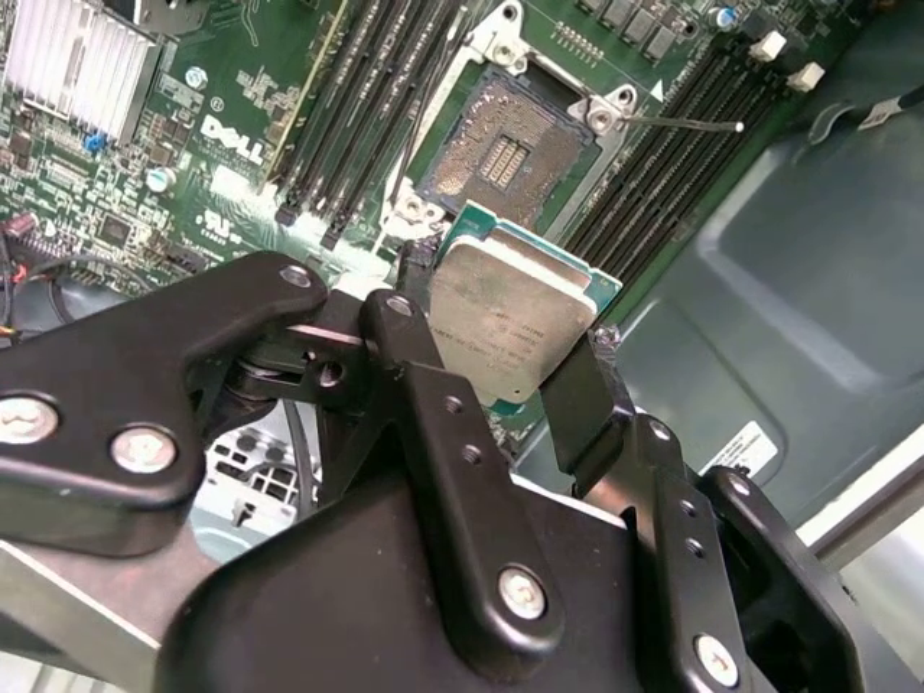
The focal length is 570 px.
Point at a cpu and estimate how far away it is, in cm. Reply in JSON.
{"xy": [506, 325], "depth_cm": 14.5}
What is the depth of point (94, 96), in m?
0.216
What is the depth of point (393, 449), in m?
0.094
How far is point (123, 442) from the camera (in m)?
0.063
